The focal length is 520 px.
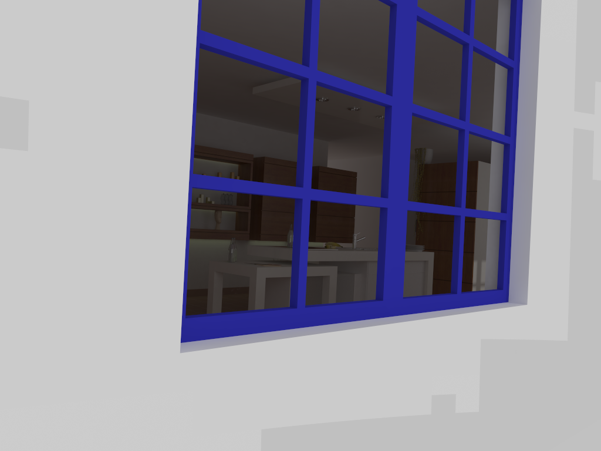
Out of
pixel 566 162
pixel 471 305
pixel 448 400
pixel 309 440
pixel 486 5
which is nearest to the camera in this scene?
pixel 309 440

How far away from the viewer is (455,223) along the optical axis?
2.05 meters

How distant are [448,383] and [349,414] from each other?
1.73 feet

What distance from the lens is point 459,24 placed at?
3705 millimetres

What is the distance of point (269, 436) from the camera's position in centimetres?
129

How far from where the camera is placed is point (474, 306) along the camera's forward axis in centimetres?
211

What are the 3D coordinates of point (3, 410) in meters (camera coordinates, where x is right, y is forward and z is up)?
(-0.50, 0.88, -0.31)

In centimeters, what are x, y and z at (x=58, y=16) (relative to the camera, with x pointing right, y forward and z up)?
(-43, 93, 37)

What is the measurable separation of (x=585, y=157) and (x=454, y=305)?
1281 mm

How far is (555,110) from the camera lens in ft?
7.91

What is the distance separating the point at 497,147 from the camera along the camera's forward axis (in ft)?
7.86

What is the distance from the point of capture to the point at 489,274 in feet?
7.87

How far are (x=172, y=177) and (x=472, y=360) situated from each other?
140 cm

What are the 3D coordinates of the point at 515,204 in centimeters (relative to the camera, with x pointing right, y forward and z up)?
(96, 233, 9)

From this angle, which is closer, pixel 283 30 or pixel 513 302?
pixel 513 302

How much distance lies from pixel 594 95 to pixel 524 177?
86 cm

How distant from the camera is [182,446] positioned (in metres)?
1.12

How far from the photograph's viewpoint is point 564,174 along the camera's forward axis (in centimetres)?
250

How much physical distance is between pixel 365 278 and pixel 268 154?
3.19 metres

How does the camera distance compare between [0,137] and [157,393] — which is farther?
[157,393]

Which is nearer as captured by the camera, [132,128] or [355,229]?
[132,128]

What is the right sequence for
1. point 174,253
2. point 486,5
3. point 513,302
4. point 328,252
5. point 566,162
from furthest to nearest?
point 328,252
point 486,5
point 566,162
point 513,302
point 174,253

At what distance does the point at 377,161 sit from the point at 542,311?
800 centimetres
